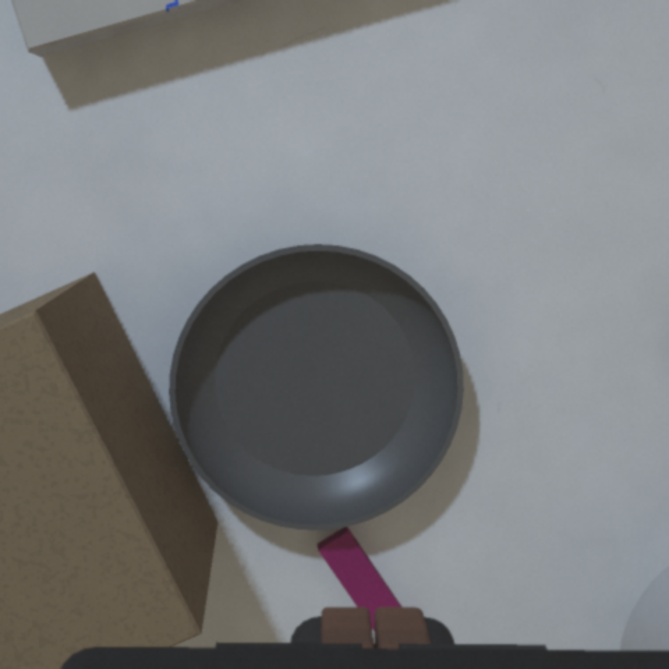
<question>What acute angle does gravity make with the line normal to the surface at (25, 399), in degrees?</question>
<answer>0</answer>
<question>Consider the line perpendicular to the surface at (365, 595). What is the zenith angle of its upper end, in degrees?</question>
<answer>0</answer>
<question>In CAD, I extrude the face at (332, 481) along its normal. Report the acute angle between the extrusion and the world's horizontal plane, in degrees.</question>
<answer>58</answer>
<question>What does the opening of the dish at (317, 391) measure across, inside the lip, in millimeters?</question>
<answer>90</answer>
